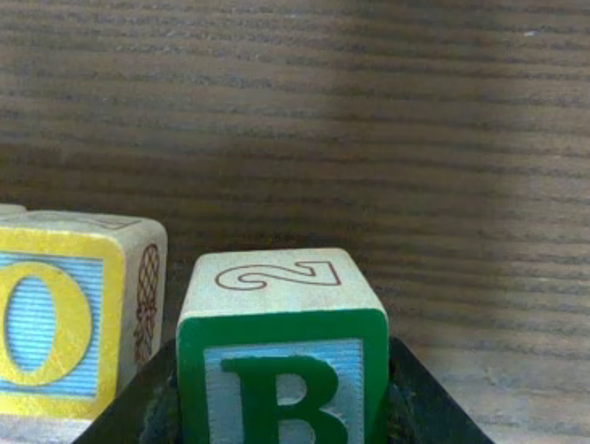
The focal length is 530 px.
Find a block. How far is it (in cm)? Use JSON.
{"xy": [282, 328], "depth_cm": 7.3}
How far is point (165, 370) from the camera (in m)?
0.08
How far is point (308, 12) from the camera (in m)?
0.11
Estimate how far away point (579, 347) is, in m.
0.11
